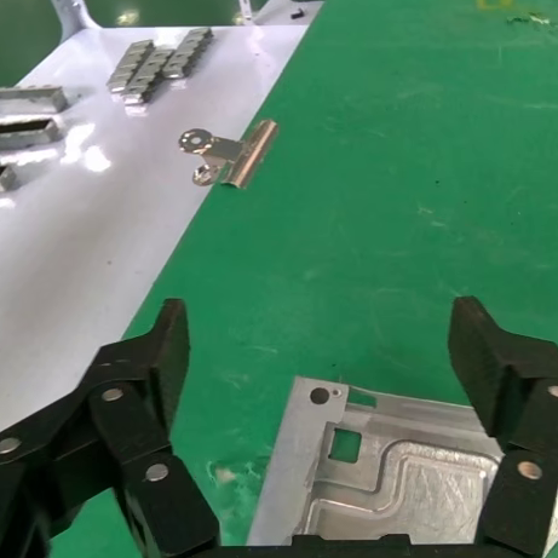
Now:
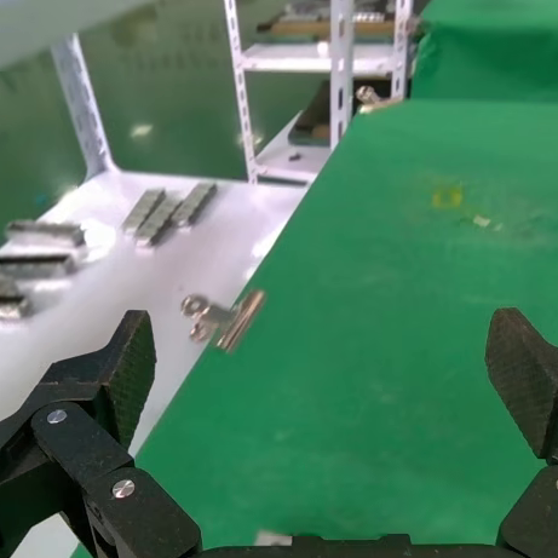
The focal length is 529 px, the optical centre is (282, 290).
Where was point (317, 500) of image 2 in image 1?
[362, 341]
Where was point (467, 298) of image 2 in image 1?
[529, 105]
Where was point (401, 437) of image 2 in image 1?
[460, 265]
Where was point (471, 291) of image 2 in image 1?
[533, 97]
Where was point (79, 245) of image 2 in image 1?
[61, 109]
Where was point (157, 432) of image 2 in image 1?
[162, 282]
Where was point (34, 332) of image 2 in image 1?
[21, 204]
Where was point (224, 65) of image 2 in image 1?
out of view
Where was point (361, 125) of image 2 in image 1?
out of view
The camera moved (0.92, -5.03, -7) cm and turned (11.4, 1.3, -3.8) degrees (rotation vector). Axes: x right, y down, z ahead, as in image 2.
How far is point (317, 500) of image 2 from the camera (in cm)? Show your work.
Same point in image 1: (362, 341)
Lens distortion: small
Without the rotation = (362, 341) rotated by (-11.4, -1.3, 3.8) degrees = (345, 455)
Parallax in y = 455 - 500 = -45 px
Pixels from centre = 455 - 290 = 165 px
Depth = (focal length × move down - pixels from centre × move ahead) / parallax = (529 × (-5.03) - 165 × (-7)) / (-45) = (-2660.87 - (-1155)) / (-45) = -1505.87 / (-45) = 33.5 cm
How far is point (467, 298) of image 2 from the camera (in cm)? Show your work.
Same point in image 1: (529, 105)
Lens distortion: small
Without the rotation = (529, 105) rotated by (-11.4, -1.3, 3.8) degrees = (512, 233)
Parallax in y = 233 - 298 = -65 px
Pixels from centre = 233 - 290 = -57 px
Depth = (focal length × move down - pixels from centre × move ahead) / parallax = (529 × (-5.03) - (-57) × (-7)) / (-65) = (-2660.87 - 399) / (-65) = -3059.87 / (-65) = 47.1 cm
